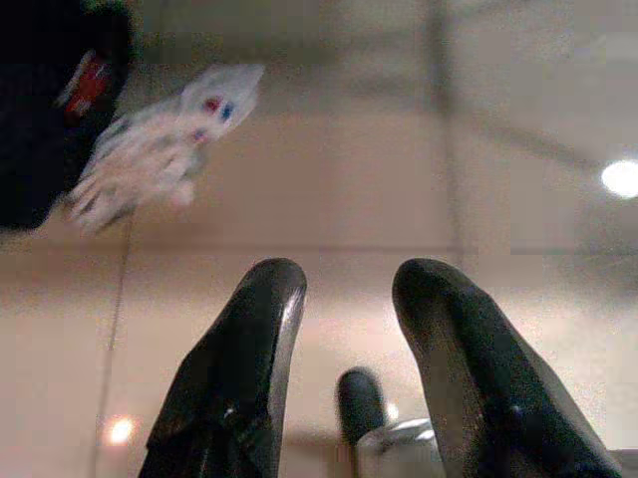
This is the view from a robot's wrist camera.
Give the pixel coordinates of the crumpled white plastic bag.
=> (x=159, y=140)
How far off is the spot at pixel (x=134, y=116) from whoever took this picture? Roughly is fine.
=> 63 cm
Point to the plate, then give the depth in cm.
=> I don't see any plate in this image.
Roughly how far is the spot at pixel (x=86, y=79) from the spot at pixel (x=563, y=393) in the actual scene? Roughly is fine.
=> 72 cm
